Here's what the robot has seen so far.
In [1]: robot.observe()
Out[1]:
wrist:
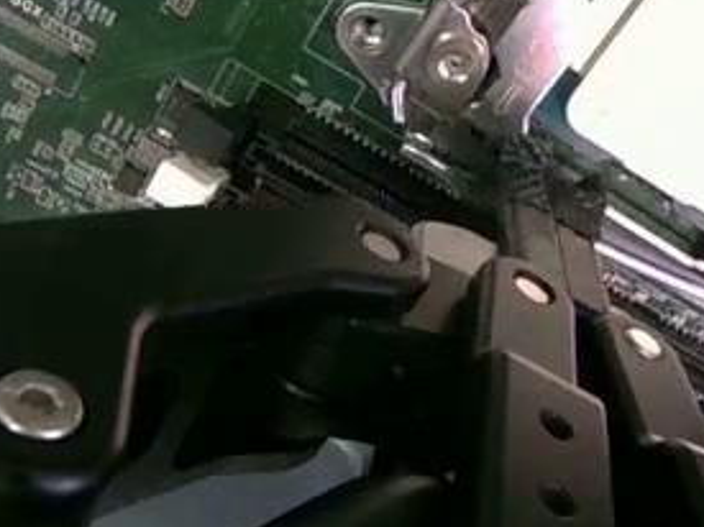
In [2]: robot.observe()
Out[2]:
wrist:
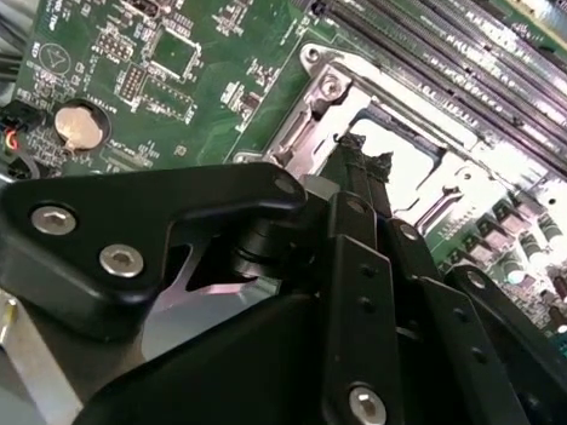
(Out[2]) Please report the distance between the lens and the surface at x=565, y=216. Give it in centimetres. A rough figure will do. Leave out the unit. 21
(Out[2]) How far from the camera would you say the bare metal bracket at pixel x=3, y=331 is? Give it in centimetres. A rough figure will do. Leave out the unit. 8
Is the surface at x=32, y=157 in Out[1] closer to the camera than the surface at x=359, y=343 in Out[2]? No
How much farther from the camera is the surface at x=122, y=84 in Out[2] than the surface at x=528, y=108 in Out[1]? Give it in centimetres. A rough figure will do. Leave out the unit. 5
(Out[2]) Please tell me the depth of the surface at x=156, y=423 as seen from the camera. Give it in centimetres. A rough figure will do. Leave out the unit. 6
